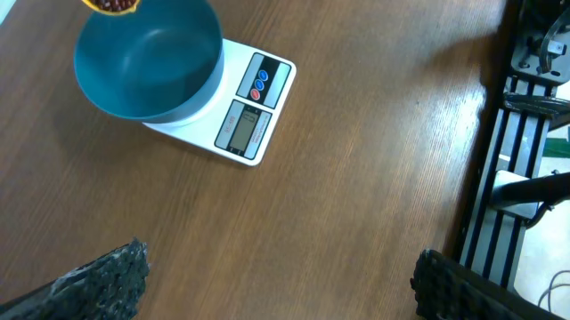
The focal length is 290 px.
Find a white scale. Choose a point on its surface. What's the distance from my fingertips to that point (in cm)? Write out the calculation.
Where the fingertips would meet: at (282, 262), depth ≈ 9.5 cm
White scale: at (230, 128), depth ≈ 37.4 cm
Ahead = object depth - fingertip depth = 37.4 - 9.5 = 27.9 cm
Right of the fingertips ≈ -7.1 cm
Down from the fingertips ≈ -7.5 cm
Distance = √(ahead² + right² + down²) = √(27.9² + (-7.1)² + (-7.5)²) = 29.8 cm
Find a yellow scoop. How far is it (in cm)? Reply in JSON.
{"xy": [113, 12], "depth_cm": 27.7}
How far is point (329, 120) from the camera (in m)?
0.389
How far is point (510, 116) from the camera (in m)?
0.359
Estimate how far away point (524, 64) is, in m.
0.360
